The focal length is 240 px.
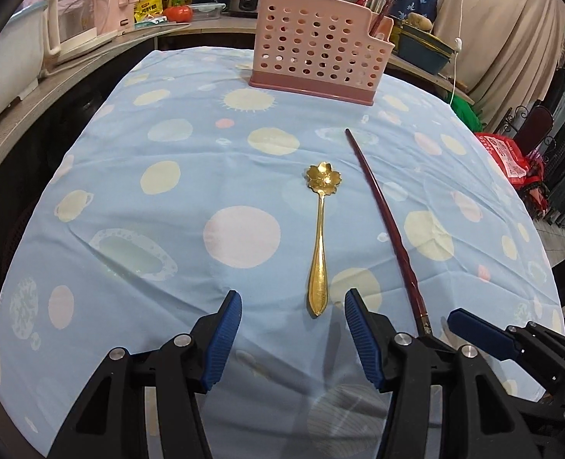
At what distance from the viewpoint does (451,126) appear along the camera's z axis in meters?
0.340

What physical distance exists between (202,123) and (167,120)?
4.3cm

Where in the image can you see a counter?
(80,71)

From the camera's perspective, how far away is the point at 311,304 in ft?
0.420

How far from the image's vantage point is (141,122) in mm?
210

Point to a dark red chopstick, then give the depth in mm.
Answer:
(396, 240), 161 mm

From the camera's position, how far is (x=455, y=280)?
5.90 inches

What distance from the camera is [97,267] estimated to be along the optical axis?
11.9 centimetres

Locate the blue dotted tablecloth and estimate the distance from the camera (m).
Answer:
[138,198], 0.153 m

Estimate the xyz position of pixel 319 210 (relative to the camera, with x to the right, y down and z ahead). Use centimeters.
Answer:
(2.7, -1.4, 16.9)

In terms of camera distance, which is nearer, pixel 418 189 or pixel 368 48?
pixel 418 189

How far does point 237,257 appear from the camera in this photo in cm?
14.0

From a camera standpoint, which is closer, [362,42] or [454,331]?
[454,331]

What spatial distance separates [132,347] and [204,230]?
0.086m

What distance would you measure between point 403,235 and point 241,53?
1.514 feet

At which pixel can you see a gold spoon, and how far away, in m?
(319,236), 0.157 m

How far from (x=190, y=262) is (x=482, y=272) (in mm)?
240

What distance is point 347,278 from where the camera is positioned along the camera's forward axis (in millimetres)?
142

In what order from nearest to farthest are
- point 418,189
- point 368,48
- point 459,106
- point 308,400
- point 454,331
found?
1. point 308,400
2. point 454,331
3. point 418,189
4. point 368,48
5. point 459,106

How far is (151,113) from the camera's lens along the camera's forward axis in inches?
8.76

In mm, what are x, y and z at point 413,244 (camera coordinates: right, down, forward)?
(101, 11, 164)

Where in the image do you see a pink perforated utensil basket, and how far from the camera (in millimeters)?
[319, 47], 232 millimeters
